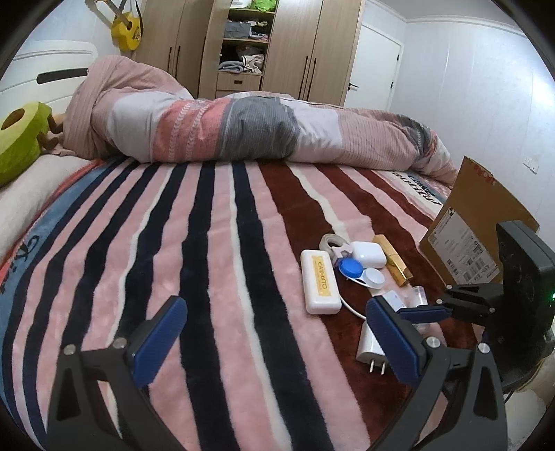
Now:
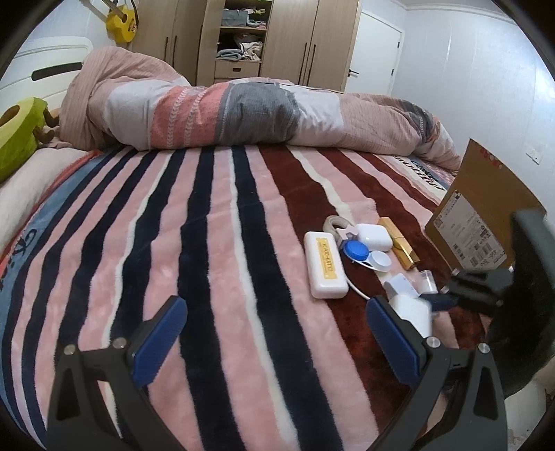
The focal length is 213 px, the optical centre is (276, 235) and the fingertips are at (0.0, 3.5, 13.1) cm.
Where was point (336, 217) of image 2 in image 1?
[332, 235]
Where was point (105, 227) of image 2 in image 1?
[108, 238]
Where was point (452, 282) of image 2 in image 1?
[446, 295]
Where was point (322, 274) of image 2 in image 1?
[317, 291]
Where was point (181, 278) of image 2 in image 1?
[182, 292]
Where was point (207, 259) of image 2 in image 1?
[207, 274]
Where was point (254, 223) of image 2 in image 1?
[252, 240]
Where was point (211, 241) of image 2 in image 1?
[211, 257]
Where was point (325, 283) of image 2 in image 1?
[319, 300]
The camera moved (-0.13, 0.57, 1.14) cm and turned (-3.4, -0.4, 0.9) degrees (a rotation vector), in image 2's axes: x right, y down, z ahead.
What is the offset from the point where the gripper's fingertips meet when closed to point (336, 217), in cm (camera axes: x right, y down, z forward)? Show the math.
Same point in image 1: (332, 235)
Lens distortion: small
Without the rotation = (332, 235) rotated by (3.4, 0.4, -0.9) degrees = (334, 221)
Parallax in y = 221 - 217 = 4 px, too small to triangulate
Depth by eye ~ 27.7 cm
Right of the camera ~ 8.0 cm
Down from the camera ~ -2.4 cm
From the fingertips = (right, down, depth) - fingertips = (8.0, -2.4, 27.7) - (0.0, 3.5, 13.1) = (8.0, -5.9, 14.6) cm
If I closed now, would that point be between the fingertips? no
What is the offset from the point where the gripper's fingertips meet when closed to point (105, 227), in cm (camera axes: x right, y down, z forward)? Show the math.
Same point in image 1: (108, 238)
Lens distortion: too large to triangulate
Depth by eye ~ 21.7 cm
Right of the camera ~ -22.9 cm
Down from the camera ~ -1.1 cm
From the fingertips = (right, down, depth) - fingertips = (-22.9, -1.1, 21.7) - (0.0, 3.5, 13.1) = (-22.9, -4.6, 8.6) cm
If I closed now, would that point be between the fingertips? no
